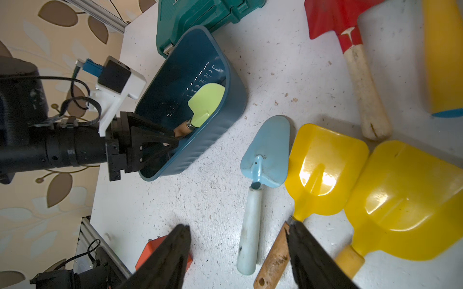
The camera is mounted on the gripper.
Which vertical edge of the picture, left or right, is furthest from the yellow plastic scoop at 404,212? Left
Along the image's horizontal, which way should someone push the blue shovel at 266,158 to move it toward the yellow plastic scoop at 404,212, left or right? Right
